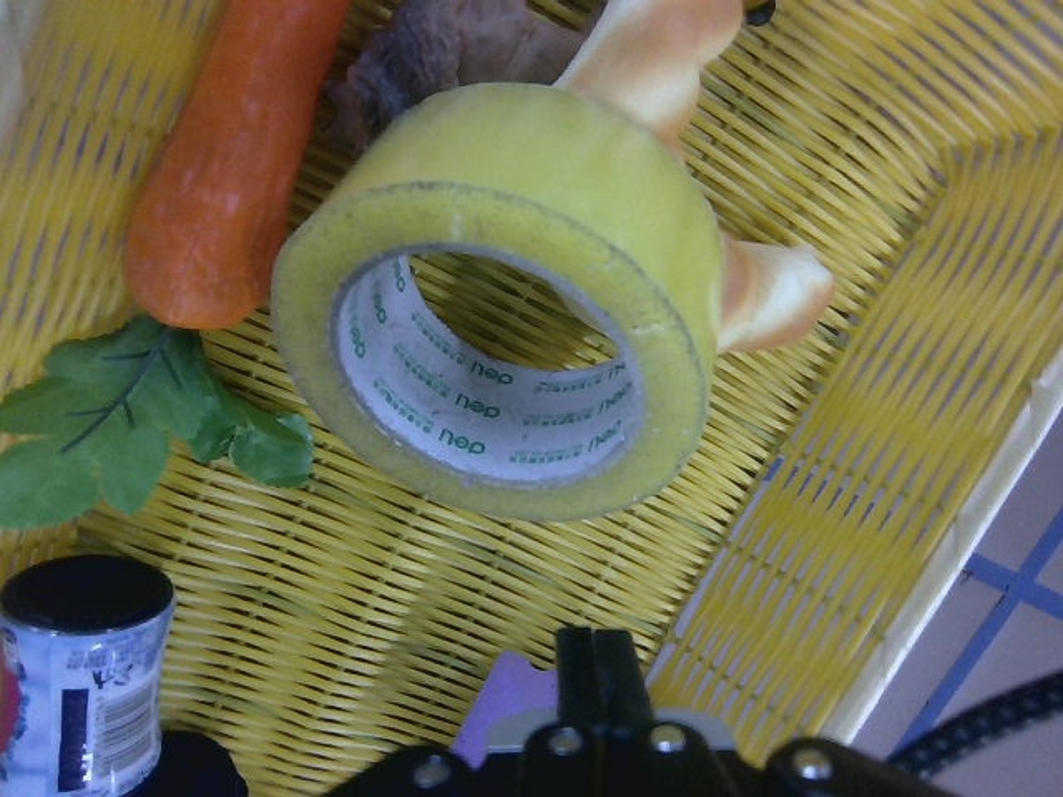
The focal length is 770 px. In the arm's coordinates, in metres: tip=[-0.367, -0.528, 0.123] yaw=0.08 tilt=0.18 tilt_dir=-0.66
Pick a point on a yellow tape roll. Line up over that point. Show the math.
Yellow tape roll: pixel (533, 178)
Going straight down, the gripper lands at: (521, 480)
Error right in the picture: about -0.006 m
Error up in the picture: about 0.101 m
Picture right, in the arm's axes = (cos(yaw), sin(yaw)) = (cos(0.08), sin(0.08)) = (0.997, 0.080)
Picture up, in the arm's axes = (-sin(yaw), cos(yaw)) = (-0.080, 0.997)
Move = error right * picture right + error up * picture up = -0.006 * (0.997, 0.080) + 0.101 * (-0.080, 0.997) = (-0.014, 0.100) m
New position = tip + move = (-0.367, -0.528) + (-0.014, 0.100) = (-0.381, -0.428) m
Length of the move = sqrt((-0.014)^2 + 0.100^2) = 0.101 m
Lined up before the move (within 0.02 m)? 0.101 >= 0.02, so no
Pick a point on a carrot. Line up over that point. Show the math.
Carrot: pixel (208, 223)
Going straight down, the gripper lands at: (521, 480)
Error right in the picture: about -0.086 m
Error up in the picture: about 0.093 m
Picture right, in the arm's axes = (cos(yaw), sin(yaw)) = (cos(0.08), sin(0.08)) = (0.997, 0.080)
Picture up, in the arm's axes = (-sin(yaw), cos(yaw)) = (-0.080, 0.997)
Move = error right * picture right + error up * picture up = -0.086 * (0.997, 0.080) + 0.093 * (-0.080, 0.997) = (-0.093, 0.086) m
New position = tip + move = (-0.367, -0.528) + (-0.093, 0.086) = (-0.460, -0.442) m
Length of the move = sqrt((-0.093)^2 + 0.086^2) = 0.127 m
Lined up before the move (within 0.02 m)? 0.127 >= 0.02, so no
